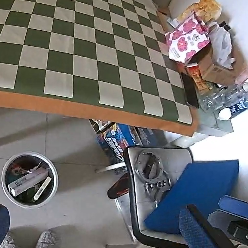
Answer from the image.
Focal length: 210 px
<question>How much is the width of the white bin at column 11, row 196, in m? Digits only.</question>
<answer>0.254</answer>
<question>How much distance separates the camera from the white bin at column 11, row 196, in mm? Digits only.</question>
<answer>801</answer>
